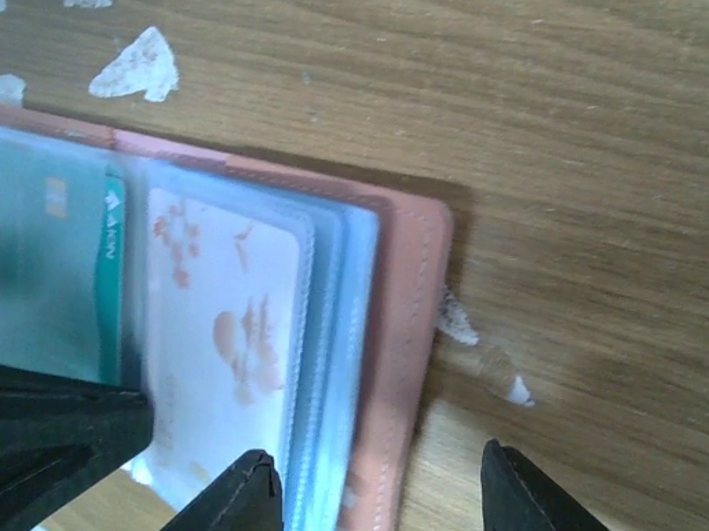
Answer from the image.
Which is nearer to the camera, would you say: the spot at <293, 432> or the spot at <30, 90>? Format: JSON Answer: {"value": "spot at <293, 432>"}
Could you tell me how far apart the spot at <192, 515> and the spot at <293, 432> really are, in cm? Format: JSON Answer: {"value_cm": 5.9}
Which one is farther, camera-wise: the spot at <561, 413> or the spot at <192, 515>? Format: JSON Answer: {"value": "spot at <561, 413>"}
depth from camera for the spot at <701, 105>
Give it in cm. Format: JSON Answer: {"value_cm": 8.7}
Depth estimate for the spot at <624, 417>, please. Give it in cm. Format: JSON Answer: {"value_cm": 9.9}
